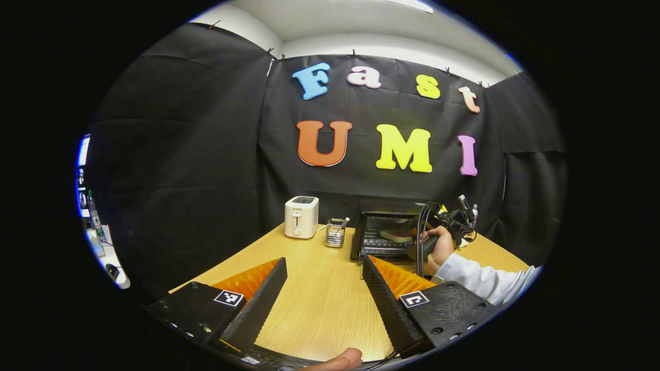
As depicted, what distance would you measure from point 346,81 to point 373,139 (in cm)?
46.4

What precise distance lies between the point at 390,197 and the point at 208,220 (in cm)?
88.7

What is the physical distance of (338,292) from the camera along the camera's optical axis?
30.3cm

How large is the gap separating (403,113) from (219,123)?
3.125 feet

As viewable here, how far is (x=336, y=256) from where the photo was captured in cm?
47.1

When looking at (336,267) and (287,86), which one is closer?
(336,267)

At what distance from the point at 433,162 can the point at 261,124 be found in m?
0.979

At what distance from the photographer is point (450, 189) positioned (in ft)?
2.369

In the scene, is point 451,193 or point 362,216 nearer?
point 362,216

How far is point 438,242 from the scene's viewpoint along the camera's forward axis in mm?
272

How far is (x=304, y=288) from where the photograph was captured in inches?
12.17

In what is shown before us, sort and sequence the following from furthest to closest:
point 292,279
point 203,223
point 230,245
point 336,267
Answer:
point 230,245
point 203,223
point 336,267
point 292,279

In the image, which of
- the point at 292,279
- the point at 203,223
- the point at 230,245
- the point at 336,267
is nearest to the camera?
the point at 292,279

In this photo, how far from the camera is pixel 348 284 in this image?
13.17 inches

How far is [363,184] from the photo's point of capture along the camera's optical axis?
2.597 ft

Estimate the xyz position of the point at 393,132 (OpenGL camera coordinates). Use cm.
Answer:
(34.5, 34.2, -76.7)

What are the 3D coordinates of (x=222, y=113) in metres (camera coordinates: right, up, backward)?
(-0.501, 0.414, -0.585)

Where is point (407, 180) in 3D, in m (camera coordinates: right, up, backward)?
(0.401, 0.052, -0.760)

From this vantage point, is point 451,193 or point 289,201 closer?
point 289,201

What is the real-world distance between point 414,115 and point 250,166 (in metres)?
0.965

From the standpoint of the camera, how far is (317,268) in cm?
40.4

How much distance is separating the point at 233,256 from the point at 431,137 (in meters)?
1.074

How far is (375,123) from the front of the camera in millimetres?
782
